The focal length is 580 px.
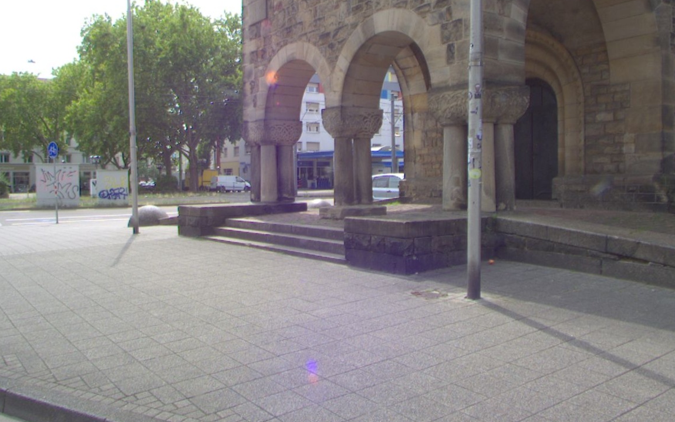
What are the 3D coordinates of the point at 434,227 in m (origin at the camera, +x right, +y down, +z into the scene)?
(1.25, 0.20, 7.69)

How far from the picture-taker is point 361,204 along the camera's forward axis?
11.5 metres

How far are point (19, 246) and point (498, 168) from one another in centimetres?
939

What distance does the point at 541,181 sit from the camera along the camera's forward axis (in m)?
15.0

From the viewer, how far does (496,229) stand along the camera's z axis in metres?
8.45

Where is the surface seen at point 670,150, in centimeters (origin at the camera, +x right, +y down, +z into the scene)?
(649, -116, 1196)

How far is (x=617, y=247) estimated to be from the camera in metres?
7.08

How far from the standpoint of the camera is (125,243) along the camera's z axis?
11562mm

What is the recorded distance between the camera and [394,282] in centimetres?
705

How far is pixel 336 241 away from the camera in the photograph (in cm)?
925

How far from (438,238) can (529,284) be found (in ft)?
4.25

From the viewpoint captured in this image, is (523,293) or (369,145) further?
(369,145)

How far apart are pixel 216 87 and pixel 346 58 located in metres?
55.3

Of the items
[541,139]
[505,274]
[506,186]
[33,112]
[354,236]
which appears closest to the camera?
[505,274]

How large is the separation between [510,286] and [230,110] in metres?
53.5

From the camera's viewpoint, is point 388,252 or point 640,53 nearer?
point 388,252

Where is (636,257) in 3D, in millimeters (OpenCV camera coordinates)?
(3343, 495, 6875)

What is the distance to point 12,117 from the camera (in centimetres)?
7263

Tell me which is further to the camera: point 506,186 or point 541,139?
point 541,139

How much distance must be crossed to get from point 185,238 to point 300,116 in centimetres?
393

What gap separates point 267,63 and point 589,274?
8235mm

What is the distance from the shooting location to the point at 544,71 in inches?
554

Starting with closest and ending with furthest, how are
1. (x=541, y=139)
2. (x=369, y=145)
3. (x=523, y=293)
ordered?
(x=523, y=293) < (x=369, y=145) < (x=541, y=139)
